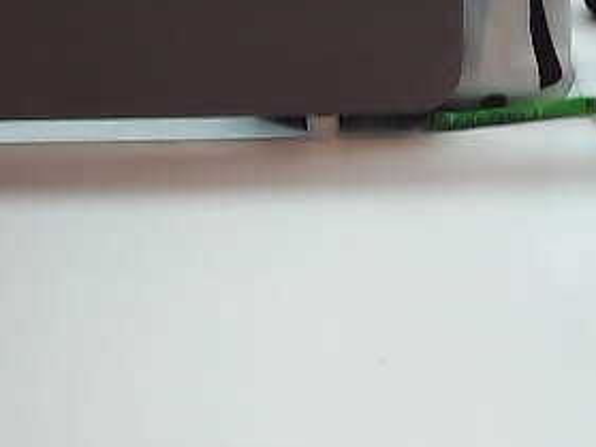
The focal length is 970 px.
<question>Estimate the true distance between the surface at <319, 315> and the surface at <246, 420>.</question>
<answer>Straight line: 9.2 cm.</answer>
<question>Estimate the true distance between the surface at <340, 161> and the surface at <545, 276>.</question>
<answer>Straight line: 21.5 cm.</answer>
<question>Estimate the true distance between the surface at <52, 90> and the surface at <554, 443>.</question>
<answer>Straight line: 47.6 cm.</answer>
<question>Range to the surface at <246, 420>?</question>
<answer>That's 39.7 cm.</answer>
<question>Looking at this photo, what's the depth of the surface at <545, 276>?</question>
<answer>49.5 cm or so.</answer>
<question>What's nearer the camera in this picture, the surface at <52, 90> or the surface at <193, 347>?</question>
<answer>That's the surface at <193, 347>.</answer>
